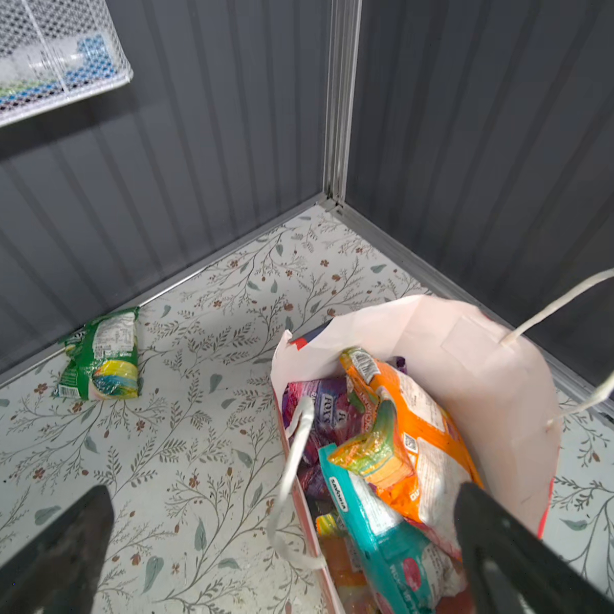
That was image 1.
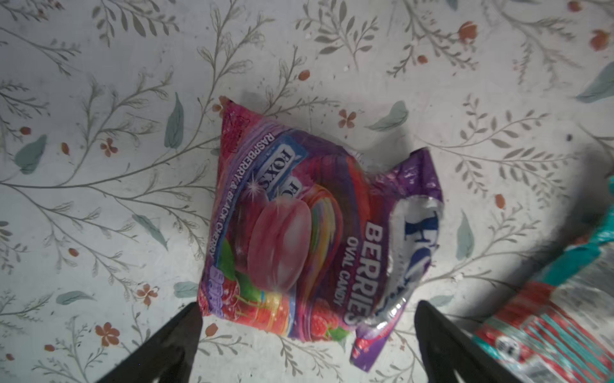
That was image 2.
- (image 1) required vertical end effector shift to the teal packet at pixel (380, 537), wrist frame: 14.9 centimeters down.
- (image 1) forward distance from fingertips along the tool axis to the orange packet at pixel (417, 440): 11.5 centimeters.
